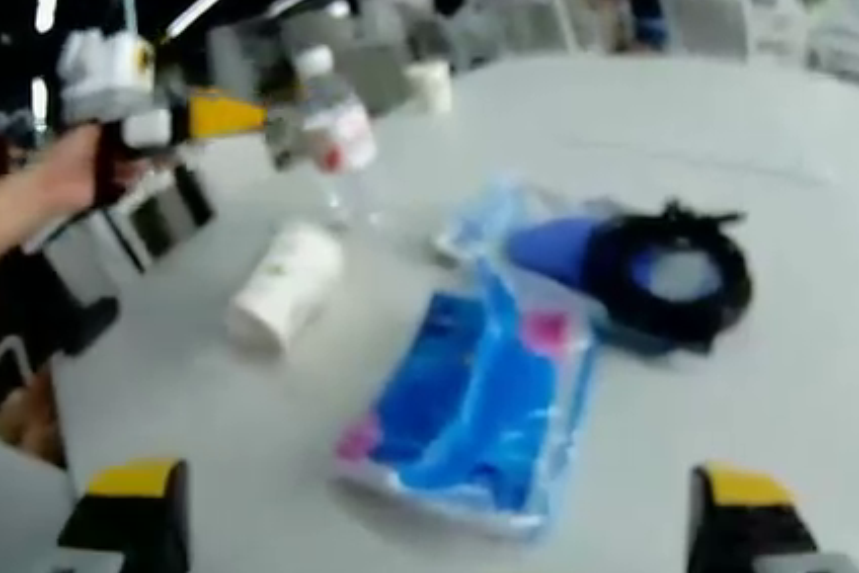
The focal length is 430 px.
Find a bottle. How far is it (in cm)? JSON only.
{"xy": [339, 140], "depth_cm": 36.3}
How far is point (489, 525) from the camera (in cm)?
15.4
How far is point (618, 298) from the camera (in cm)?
21.9
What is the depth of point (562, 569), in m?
0.139
